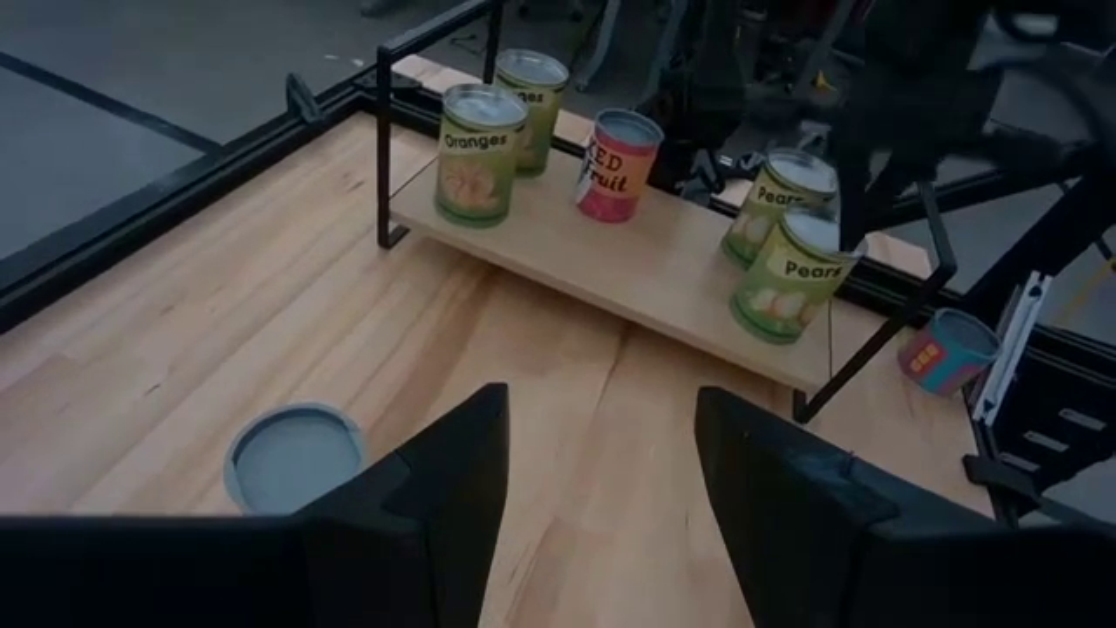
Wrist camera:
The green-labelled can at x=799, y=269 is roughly 64 mm across.
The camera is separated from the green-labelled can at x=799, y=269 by 425 mm.
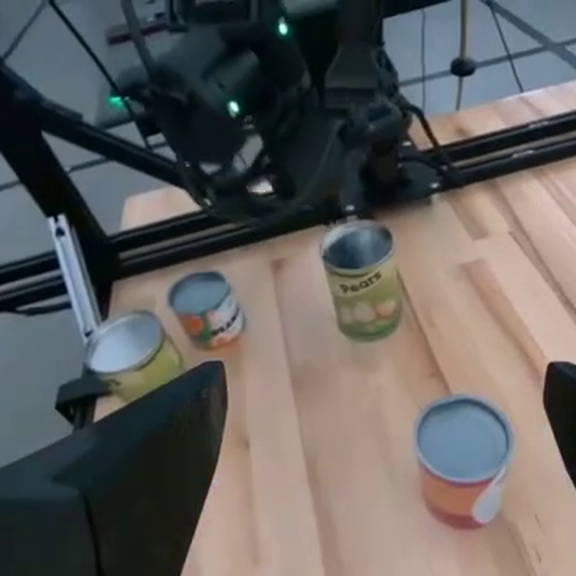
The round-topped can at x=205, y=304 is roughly 57 mm across.
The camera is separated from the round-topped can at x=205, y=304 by 514 mm.
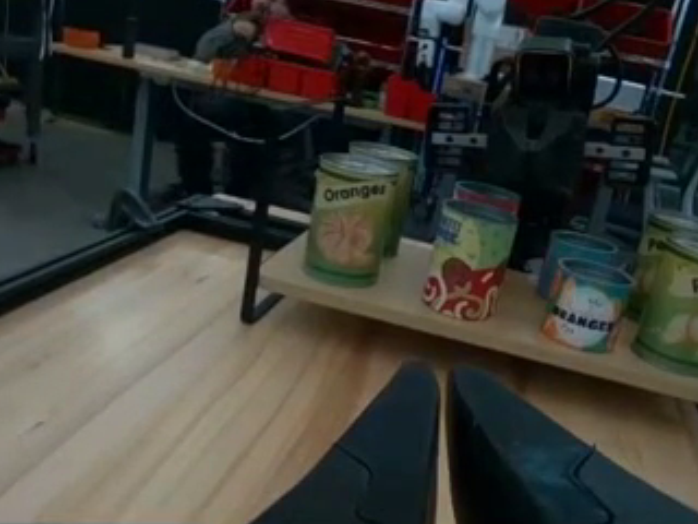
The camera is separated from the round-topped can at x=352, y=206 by 575 mm.
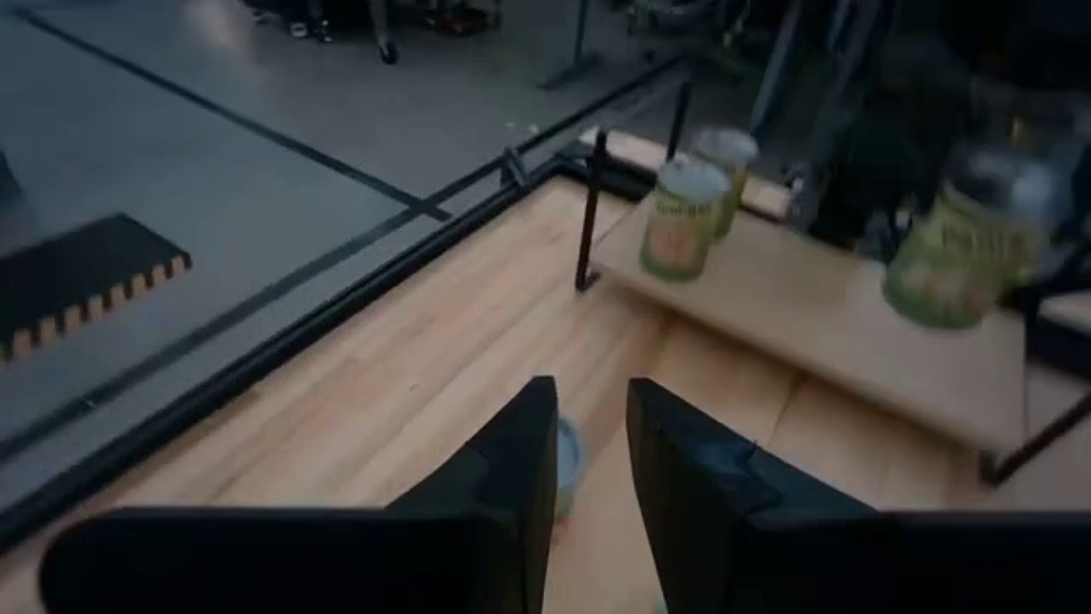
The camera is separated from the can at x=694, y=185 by 503 mm.
